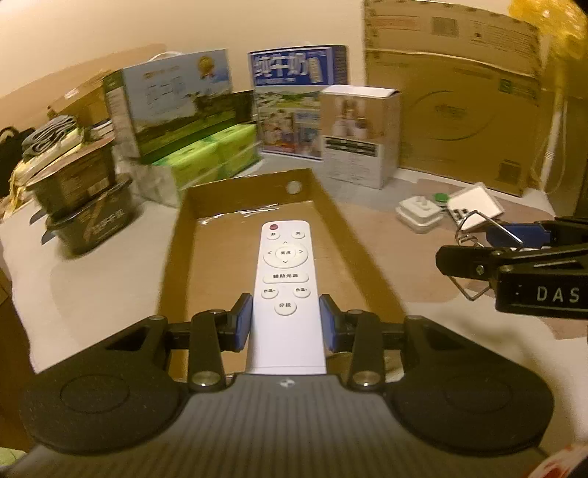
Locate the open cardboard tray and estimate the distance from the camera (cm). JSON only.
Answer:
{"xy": [353, 235], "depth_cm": 30.9}

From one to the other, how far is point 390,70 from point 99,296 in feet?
2.206

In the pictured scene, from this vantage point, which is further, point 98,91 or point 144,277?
point 98,91

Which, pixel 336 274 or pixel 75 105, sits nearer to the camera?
pixel 336 274

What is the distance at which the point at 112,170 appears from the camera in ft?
1.437

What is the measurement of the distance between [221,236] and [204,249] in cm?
3.5

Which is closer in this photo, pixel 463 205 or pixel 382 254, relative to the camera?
pixel 382 254

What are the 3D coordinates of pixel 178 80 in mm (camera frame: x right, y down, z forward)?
(-218, -306, 460)

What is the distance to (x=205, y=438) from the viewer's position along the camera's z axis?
0.133ft

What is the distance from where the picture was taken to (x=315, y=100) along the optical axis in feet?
1.823

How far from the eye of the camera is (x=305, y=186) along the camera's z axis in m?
0.467

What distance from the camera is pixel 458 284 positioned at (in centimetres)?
29.6

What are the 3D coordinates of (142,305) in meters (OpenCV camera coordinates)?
(-0.187, 0.094, 0.312)

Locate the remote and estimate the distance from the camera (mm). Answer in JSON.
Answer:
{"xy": [286, 291], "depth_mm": 141}

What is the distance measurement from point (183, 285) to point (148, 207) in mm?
294

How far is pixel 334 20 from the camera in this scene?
0.912m

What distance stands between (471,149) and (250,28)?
4.031ft

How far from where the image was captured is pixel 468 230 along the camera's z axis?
1.222 feet

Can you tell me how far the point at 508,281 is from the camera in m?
0.094
